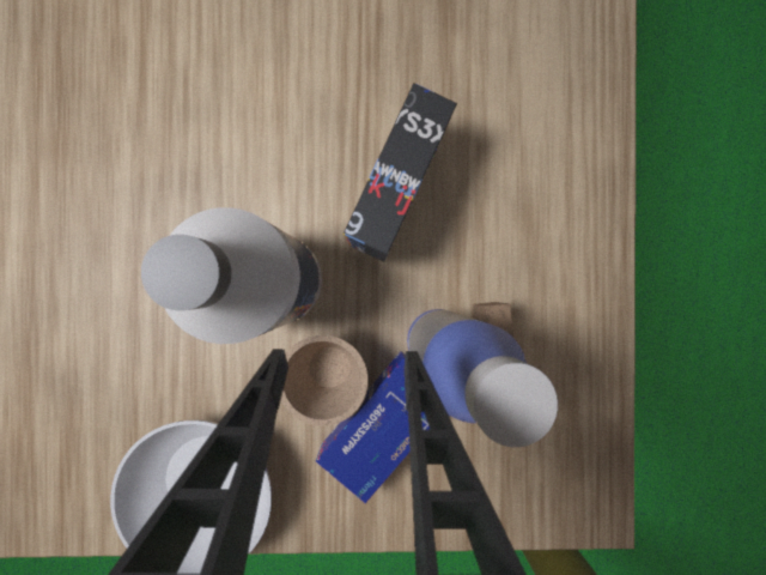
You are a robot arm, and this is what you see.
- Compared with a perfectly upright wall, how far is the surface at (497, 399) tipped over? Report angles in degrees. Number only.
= 90
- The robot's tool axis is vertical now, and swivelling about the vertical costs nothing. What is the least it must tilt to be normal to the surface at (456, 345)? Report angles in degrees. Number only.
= 70
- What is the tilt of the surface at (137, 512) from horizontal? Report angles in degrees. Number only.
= 56
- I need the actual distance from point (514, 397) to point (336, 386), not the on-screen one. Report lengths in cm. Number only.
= 17.6
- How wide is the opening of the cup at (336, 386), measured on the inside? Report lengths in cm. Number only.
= 5.2
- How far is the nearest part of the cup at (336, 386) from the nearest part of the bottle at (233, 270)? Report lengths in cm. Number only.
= 1.4
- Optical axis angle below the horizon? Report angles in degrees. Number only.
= 89
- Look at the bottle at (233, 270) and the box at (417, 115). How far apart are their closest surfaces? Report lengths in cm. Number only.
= 2.8
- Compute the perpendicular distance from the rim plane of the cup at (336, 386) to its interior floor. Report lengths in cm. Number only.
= 4.0
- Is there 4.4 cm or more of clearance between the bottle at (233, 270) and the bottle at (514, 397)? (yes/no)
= yes
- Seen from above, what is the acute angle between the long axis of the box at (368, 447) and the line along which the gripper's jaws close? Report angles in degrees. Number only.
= 50
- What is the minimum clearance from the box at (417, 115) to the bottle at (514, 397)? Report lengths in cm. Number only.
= 5.0
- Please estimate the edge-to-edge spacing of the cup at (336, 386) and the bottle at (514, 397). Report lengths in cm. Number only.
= 3.2
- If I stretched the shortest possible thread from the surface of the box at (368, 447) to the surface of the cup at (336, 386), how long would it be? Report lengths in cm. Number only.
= 0.7
